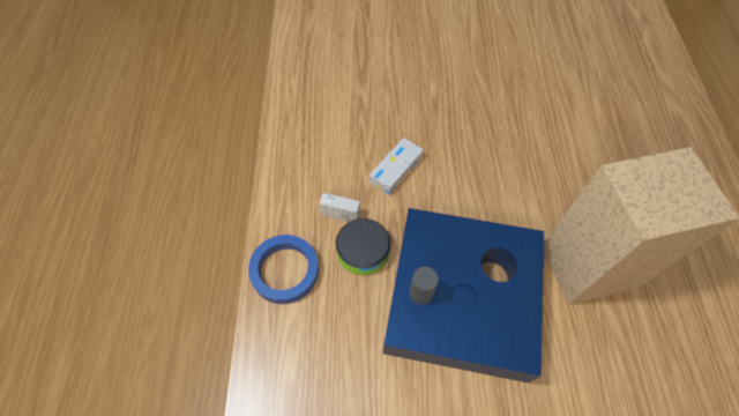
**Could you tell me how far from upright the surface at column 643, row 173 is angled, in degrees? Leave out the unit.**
90

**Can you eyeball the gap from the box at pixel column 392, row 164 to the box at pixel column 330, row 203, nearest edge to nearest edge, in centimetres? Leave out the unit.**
5.6

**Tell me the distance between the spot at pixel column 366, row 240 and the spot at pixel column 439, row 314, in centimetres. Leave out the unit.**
15.8

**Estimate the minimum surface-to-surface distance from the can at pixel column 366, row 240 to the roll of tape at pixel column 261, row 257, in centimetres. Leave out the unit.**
3.1

